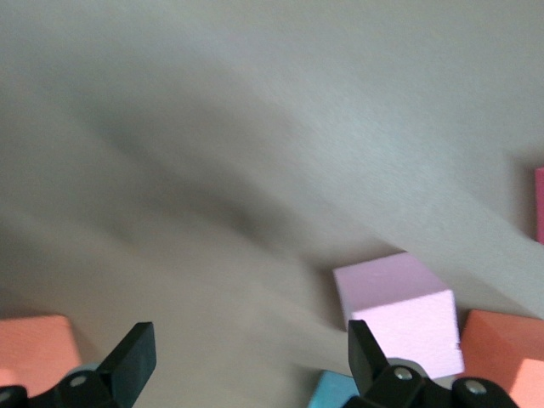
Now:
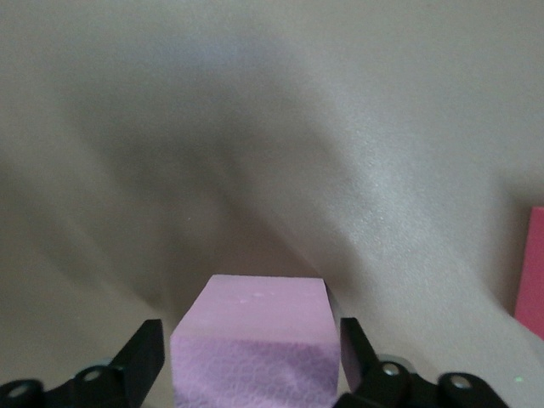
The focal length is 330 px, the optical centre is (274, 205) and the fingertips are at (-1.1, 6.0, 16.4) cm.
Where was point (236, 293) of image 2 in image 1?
[363, 277]
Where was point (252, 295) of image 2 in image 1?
[373, 275]
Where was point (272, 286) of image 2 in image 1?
[381, 266]
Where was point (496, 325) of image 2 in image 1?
[527, 250]
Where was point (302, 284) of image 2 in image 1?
[398, 259]
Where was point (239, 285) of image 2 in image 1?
[359, 271]
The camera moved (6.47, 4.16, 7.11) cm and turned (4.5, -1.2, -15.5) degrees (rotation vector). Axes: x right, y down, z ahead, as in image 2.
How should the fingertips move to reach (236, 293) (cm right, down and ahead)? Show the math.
Match in image 1: (363, 277)
Lens distortion: small
With the camera's turn undone = (363, 277) rotated by (-4.5, 1.2, 15.5) degrees = (346, 328)
Disparity in x = 346 - 236 = 110 px
Pixels from centre = 346 - 274 = 72 px
Depth = (focal length · move right - pixels from centre · move ahead) / disparity = (330 · 6.47 - 72 · 7.11) / 110 = (2135.1 - 511.92) / 110 = 1623.18 / 110 = 14.8 cm
Right of the camera = (x - centre x) · depth / focal length = (236 - 274) · 14.8 / 330 = -1.7 cm
Down from the camera = (y - centre y) · depth / focal length = (293 - 205) · 14.8 / 330 = 3.9 cm
Offset = (right, down, depth) - fingertips = (-1.7, 3.9, 14.8) - (-1.1, 6.0, 16.4) = (-0.6, -2.1, -1.6) cm
If I closed now, would that point be between the fingertips? no
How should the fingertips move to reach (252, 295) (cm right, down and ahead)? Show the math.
Match in image 1: (373, 275)
Lens distortion: small
With the camera's turn undone = (373, 275) rotated by (-4.5, 1.2, 15.5) degrees = (356, 329)
Disparity in x = 356 - 252 = 104 px
Pixels from centre = 356 - 274 = 82 px
Depth = (focal length · move right - pixels from centre · move ahead) / disparity = (330 · 6.47 - 82 · 7.11) / 104 = (2135.1 - 583.02) / 104 = 1552.08 / 104 = 14.9 cm
Right of the camera = (x - centre x) · depth / focal length = (252 - 274) · 14.9 / 330 = -1.0 cm
Down from the camera = (y - centre y) · depth / focal length = (295 - 205) · 14.9 / 330 = 4.1 cm
Offset = (right, down, depth) - fingertips = (-1.0, 4.1, 14.9) - (-1.1, 6.0, 16.4) = (0.1, -1.9, -1.5) cm
If I closed now, would that point be between the fingertips? no
